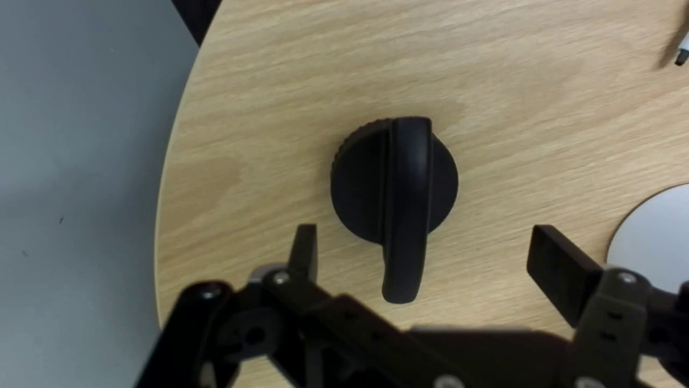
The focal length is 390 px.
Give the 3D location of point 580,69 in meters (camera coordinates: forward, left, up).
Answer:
(0.208, -0.122, 0.066)

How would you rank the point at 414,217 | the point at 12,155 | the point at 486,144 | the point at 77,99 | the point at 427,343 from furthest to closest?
1. the point at 77,99
2. the point at 12,155
3. the point at 486,144
4. the point at 414,217
5. the point at 427,343

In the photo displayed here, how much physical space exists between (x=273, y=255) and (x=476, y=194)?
12.8 cm

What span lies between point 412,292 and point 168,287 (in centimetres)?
15.3

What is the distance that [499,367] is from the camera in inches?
3.32

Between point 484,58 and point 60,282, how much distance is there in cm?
31.3

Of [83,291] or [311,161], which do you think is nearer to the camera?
[311,161]

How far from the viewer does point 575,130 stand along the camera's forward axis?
0.221 meters

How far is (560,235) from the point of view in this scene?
0.471ft

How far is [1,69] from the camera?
31.0cm

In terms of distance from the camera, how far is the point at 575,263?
0.127m

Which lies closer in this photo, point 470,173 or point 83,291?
point 470,173

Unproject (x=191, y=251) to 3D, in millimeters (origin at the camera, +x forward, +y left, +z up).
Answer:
(237, 94, -33)

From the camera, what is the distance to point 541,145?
224mm

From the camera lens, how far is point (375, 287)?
25.8 cm

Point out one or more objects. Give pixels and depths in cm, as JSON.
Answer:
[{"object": "bottle", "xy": [660, 237], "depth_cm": 22.7}, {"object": "black lid", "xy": [408, 182], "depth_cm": 16.7}]

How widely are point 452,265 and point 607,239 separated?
9.9 centimetres

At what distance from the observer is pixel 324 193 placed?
0.748ft
